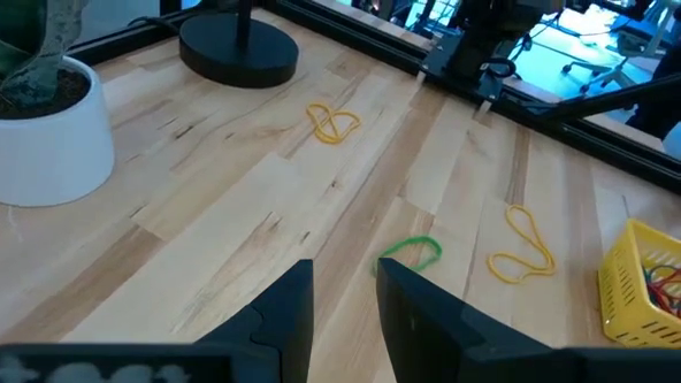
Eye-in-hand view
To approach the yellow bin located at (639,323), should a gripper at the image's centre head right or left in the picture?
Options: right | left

right

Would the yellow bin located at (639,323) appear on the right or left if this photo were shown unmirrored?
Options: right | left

right

